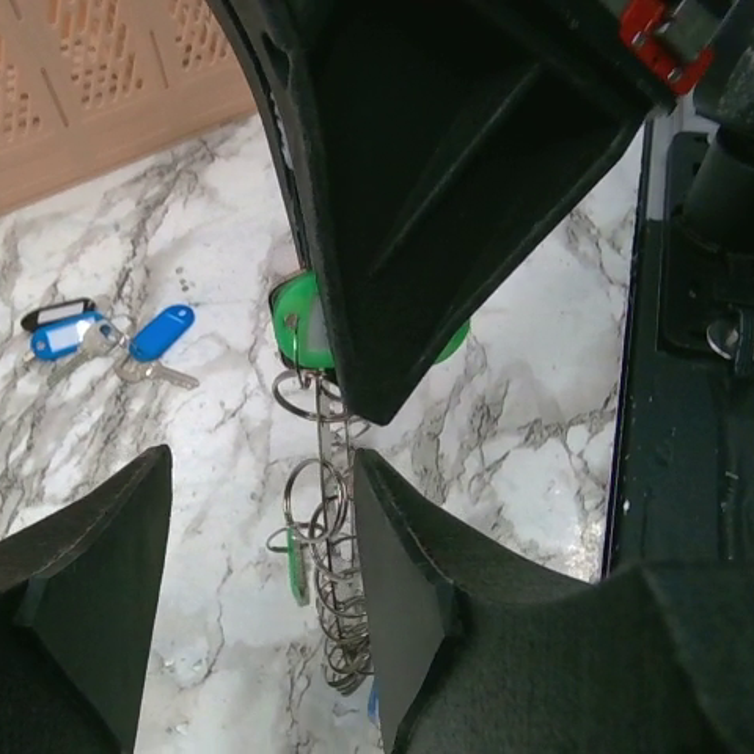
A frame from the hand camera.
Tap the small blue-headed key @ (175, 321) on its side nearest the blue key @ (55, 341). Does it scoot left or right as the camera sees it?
Right.
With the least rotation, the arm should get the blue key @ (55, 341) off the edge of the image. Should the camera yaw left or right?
Right.
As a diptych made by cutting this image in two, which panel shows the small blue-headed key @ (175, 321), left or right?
Left.
